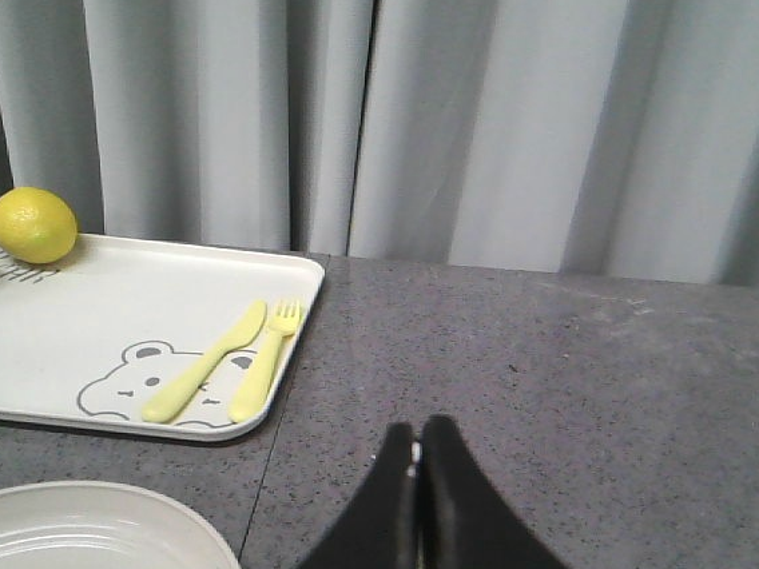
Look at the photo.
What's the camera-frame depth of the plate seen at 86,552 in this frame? 32.9 cm
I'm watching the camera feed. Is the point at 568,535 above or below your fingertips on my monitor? below
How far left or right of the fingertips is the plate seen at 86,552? left by 16.8 cm
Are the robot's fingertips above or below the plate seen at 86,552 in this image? above
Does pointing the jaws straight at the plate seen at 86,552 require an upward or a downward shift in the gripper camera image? down
